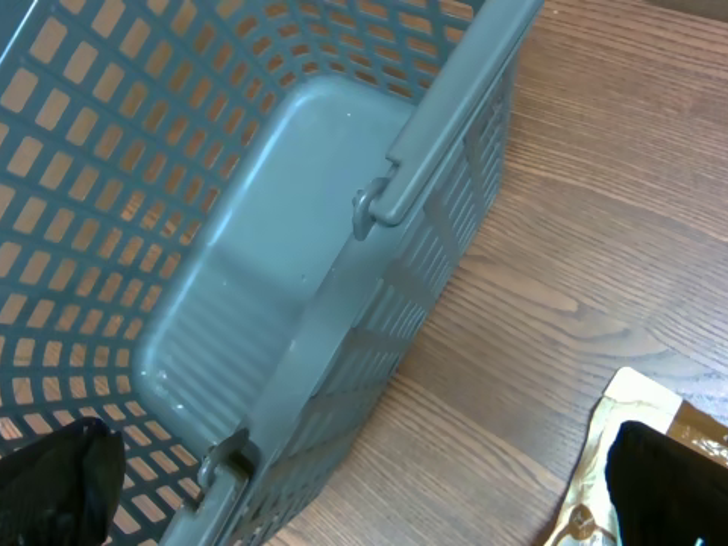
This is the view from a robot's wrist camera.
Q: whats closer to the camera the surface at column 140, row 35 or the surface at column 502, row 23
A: surface at column 502, row 23
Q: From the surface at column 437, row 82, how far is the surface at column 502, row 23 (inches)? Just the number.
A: 1.0
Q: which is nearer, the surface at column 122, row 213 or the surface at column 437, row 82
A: surface at column 437, row 82
